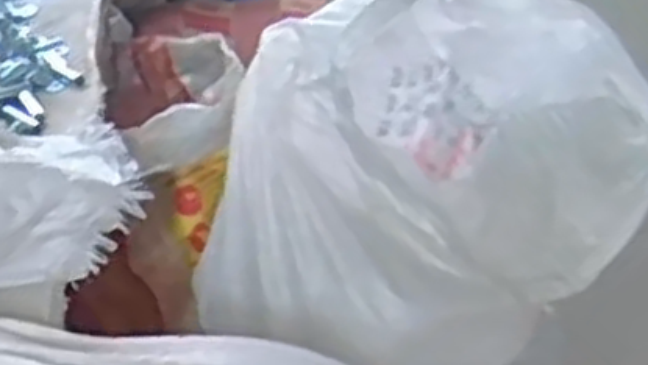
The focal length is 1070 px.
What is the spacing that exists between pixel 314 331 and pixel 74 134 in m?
0.244

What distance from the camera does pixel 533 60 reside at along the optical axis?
3.082 ft

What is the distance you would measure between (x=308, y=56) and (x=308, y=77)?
0.056ft

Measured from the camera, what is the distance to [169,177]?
3.491 feet

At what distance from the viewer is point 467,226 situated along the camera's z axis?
2.865 ft

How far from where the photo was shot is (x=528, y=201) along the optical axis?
89.2 centimetres

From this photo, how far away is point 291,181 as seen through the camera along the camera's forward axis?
2.848 feet

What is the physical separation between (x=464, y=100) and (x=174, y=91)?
37.9 centimetres

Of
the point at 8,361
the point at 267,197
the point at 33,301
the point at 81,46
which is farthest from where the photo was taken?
the point at 81,46

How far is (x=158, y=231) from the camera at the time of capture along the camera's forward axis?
1.088 m

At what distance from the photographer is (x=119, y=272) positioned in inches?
43.26

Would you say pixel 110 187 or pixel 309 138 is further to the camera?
pixel 309 138

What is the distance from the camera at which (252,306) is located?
2.915ft

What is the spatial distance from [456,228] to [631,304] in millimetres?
565

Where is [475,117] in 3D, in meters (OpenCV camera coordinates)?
(0.136, -0.058, 0.959)

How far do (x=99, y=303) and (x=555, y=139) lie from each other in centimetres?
49.5

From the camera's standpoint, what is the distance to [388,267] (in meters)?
0.868

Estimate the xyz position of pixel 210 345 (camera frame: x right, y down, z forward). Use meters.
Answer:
(-0.073, 0.105, 0.696)

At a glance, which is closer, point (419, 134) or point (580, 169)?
point (580, 169)

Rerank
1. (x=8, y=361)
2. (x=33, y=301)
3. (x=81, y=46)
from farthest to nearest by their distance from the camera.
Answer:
(x=81, y=46)
(x=33, y=301)
(x=8, y=361)

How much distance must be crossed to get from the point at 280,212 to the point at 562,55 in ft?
0.932

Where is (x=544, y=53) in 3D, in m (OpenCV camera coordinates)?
(0.194, -0.113, 0.933)

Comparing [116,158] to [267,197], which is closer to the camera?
[116,158]
